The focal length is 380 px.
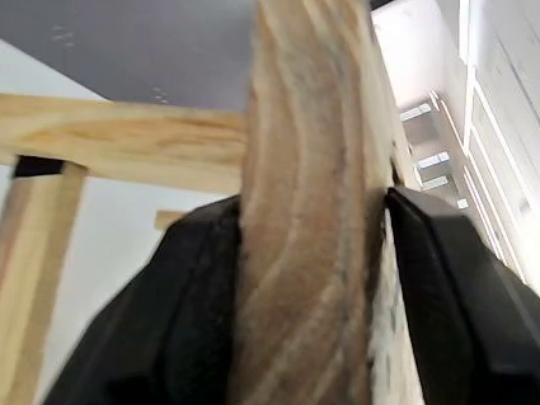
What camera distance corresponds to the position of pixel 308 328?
2.81 inches

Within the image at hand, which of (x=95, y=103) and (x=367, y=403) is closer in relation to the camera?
(x=367, y=403)

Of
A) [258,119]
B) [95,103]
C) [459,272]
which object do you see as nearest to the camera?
[459,272]

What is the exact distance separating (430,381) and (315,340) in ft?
0.068

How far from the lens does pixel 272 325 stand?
0.241 ft

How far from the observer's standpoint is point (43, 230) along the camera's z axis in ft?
0.509

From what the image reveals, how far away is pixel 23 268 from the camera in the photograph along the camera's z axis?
0.154 m

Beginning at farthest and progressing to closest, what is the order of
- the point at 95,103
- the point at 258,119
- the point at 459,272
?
the point at 95,103
the point at 258,119
the point at 459,272

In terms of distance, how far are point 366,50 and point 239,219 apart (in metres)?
0.048

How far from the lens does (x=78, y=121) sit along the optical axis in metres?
0.154

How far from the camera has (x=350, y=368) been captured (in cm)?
6.8

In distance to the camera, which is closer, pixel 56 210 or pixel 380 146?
pixel 380 146

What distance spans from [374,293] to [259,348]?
0.025m

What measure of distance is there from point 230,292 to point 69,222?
11.1cm

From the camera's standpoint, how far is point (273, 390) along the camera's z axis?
0.232 ft

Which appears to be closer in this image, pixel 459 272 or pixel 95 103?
pixel 459 272

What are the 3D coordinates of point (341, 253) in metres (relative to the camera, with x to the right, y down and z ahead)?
(0.014, 0.010, 0.073)

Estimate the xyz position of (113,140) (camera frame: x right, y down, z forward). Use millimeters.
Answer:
(-59, -24, 151)

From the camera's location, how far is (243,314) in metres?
0.075

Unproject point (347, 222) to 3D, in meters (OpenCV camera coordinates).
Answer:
(0.015, 0.004, 0.075)

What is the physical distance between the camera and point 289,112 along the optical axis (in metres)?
0.084

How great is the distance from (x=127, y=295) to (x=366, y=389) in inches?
1.73
